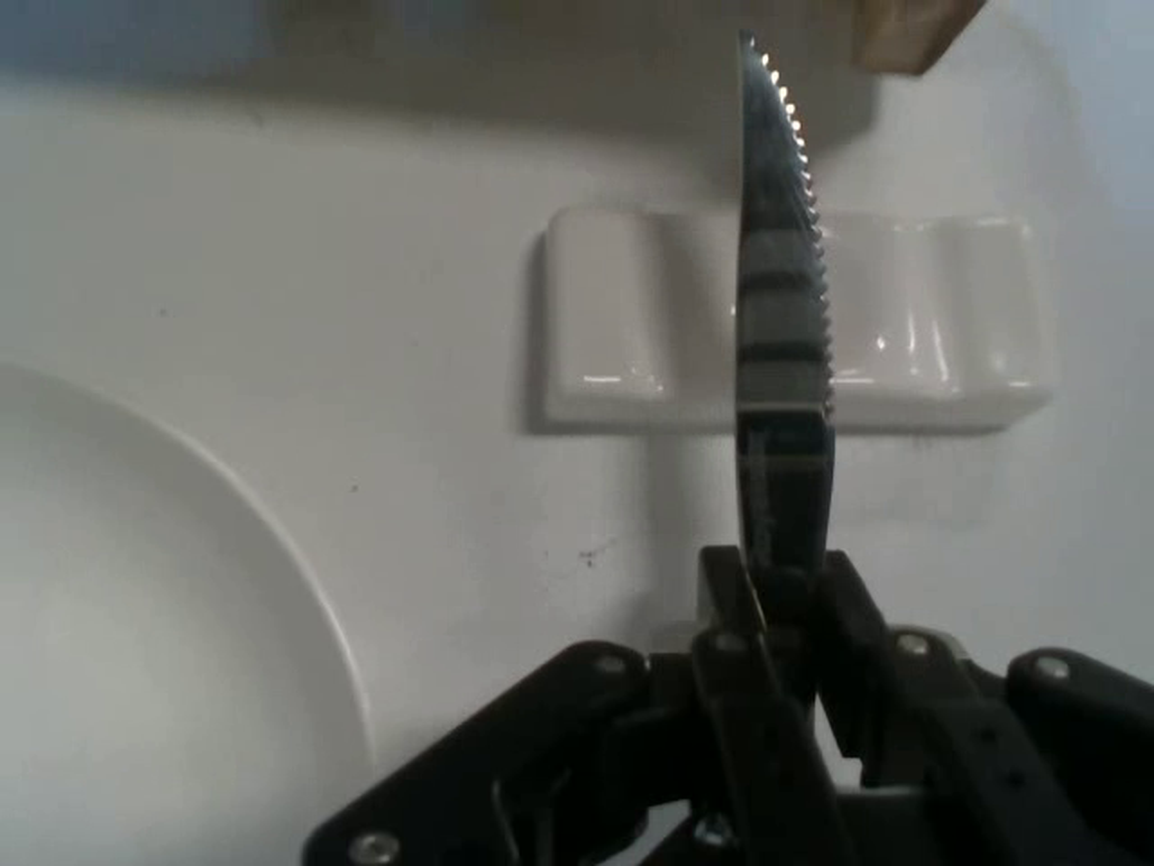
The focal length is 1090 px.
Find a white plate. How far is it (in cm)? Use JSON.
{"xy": [183, 726], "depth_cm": 20.4}
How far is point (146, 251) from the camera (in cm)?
22.9
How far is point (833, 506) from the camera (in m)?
0.230
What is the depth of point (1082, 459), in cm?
23.6
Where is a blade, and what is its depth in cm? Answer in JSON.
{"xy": [783, 307], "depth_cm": 16.8}
